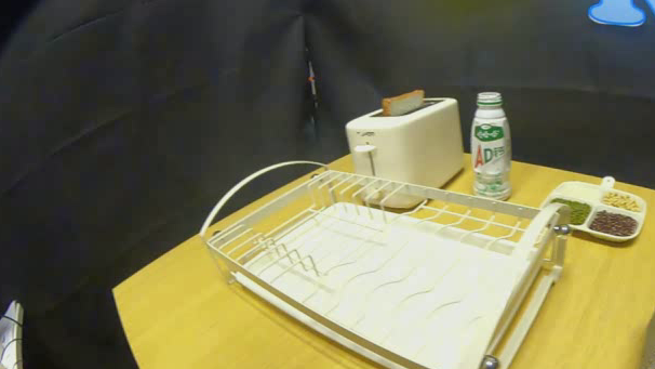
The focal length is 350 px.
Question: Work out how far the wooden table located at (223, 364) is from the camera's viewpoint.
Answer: 34.2 cm.

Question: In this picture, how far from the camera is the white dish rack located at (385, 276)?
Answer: 39.9 cm.

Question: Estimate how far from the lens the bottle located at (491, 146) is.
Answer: 48.7 cm.

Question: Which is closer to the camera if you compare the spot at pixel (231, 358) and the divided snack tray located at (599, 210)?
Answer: The spot at pixel (231, 358).

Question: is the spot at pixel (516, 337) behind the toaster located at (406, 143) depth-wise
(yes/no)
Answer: No.

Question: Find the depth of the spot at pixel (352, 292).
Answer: 38.5 cm.

